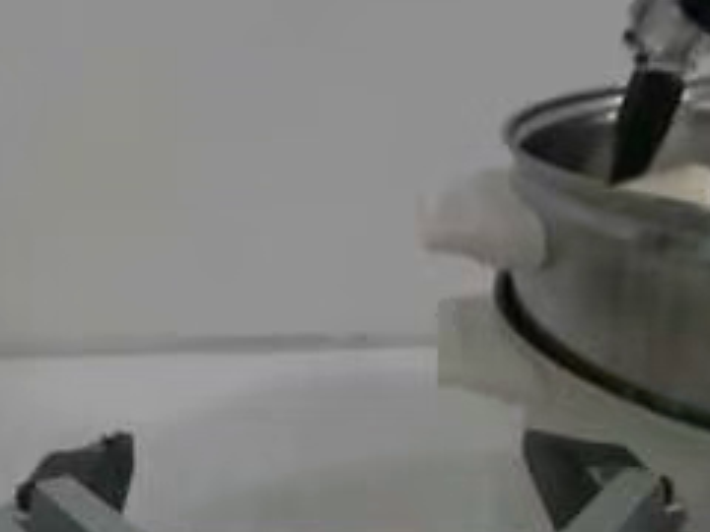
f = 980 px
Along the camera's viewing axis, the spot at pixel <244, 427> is 63.7cm out.
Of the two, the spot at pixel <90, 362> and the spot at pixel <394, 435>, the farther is the spot at pixel <90, 362>.
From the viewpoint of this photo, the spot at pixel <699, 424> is 32.2cm away.
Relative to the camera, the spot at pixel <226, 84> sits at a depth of 68.8cm.
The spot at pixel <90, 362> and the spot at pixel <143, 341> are 4.5cm apart.
